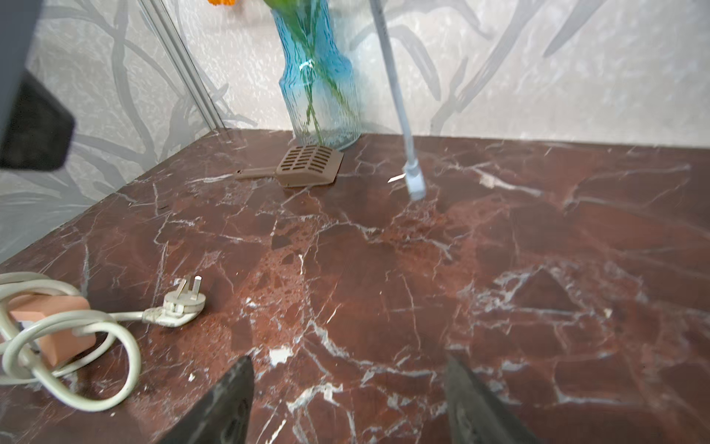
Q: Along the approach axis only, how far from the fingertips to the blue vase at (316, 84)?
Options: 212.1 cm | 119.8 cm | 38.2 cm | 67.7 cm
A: 38.2 cm
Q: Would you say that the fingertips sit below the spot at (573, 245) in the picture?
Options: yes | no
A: yes
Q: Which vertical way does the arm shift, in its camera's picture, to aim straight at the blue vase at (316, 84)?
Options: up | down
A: up
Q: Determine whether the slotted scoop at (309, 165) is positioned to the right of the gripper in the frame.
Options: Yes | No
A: No
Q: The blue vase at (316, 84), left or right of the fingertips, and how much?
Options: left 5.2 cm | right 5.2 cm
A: left 5.2 cm
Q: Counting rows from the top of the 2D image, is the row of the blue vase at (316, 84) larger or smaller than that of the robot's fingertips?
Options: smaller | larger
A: smaller
